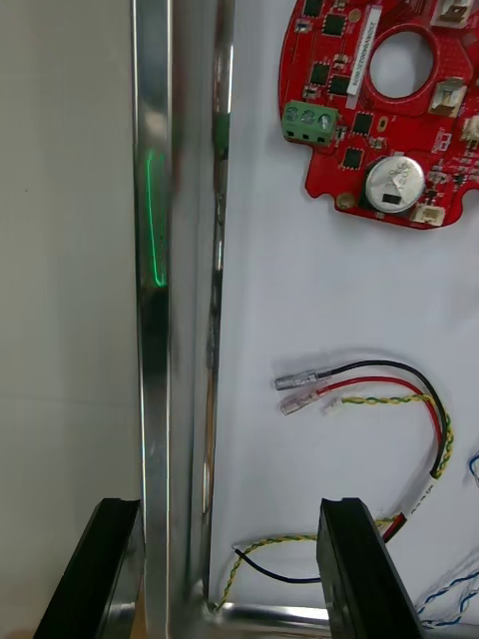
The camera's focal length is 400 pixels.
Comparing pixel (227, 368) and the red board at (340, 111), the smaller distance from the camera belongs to the red board at (340, 111).
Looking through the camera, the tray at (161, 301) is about 0.12 metres away.
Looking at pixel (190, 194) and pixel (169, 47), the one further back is pixel (190, 194).
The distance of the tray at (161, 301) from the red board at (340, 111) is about 0.08 metres.
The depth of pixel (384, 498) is 0.18 metres.
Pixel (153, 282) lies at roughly 0.12 metres from the camera.
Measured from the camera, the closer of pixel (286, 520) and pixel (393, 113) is pixel (393, 113).
